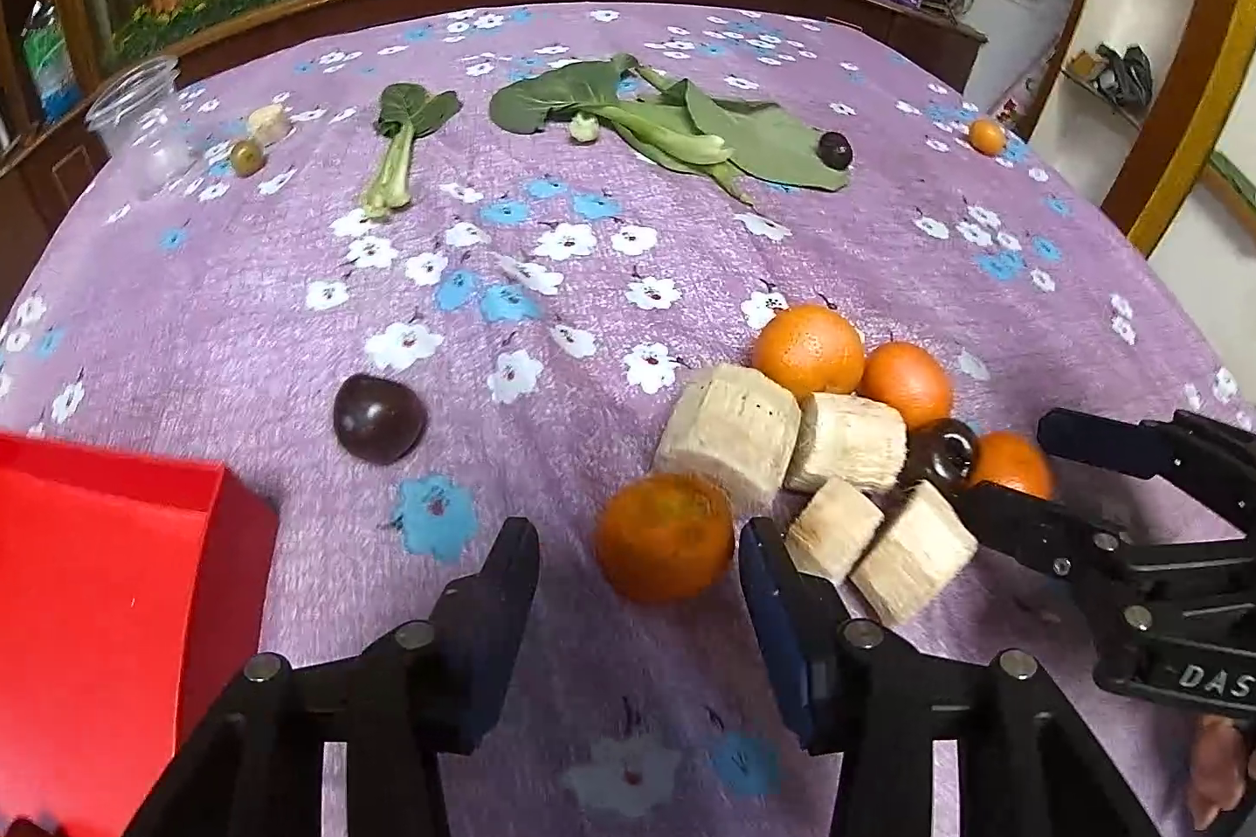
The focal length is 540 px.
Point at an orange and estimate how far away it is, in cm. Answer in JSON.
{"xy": [664, 538], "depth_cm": 11.5}
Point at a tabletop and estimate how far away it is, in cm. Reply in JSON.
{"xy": [231, 327], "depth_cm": 17.5}
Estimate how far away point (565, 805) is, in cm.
9.9
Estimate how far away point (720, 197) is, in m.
0.239
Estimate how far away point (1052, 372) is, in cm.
20.2
